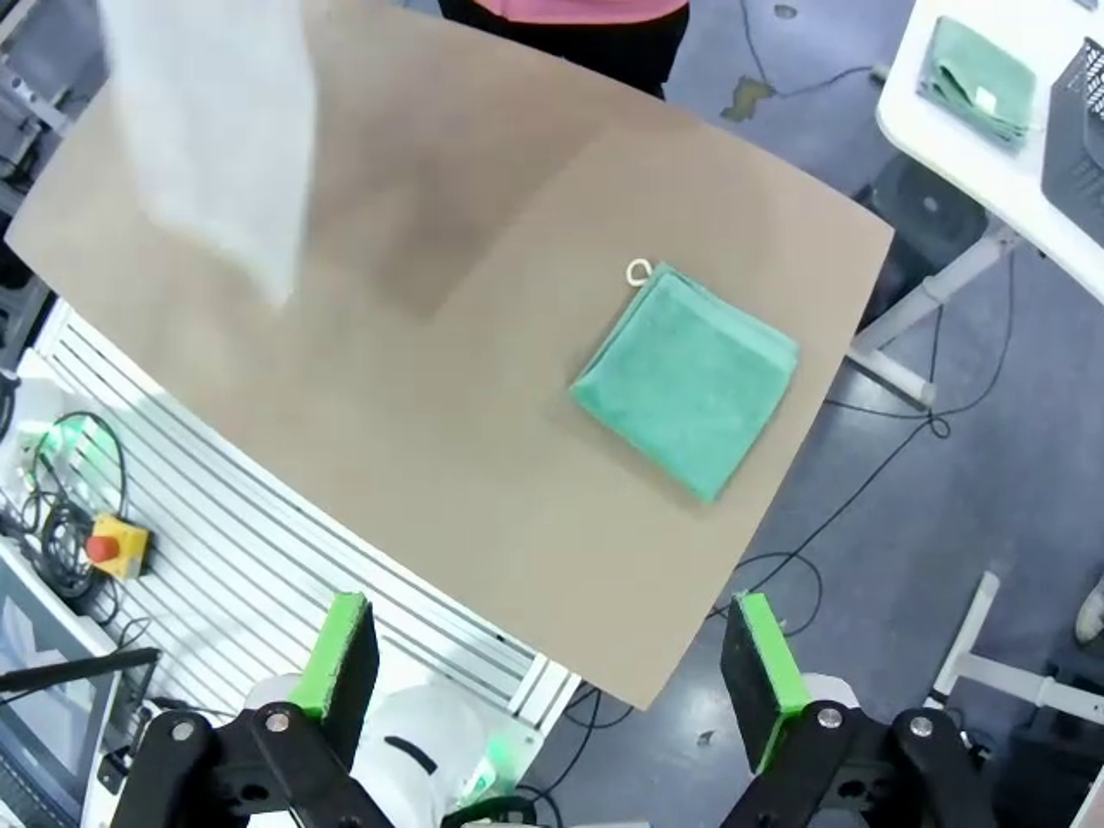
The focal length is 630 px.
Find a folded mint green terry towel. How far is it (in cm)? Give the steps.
Pixel: (687, 382)
Endpoints: (607, 336), (763, 429)
Span in pixels = √((763 − 607)² + (429 − 336)²) = 182 px
Physical span ≈ 17.4 cm
Depth = focal length × physical span ÷ span in pixels = 630 × 17.4 ÷ 182 = 60.2 cm
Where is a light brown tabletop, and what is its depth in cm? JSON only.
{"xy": [430, 378], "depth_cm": 63.0}
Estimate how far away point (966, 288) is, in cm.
150.7
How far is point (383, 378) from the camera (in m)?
0.63
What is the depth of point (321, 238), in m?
0.67
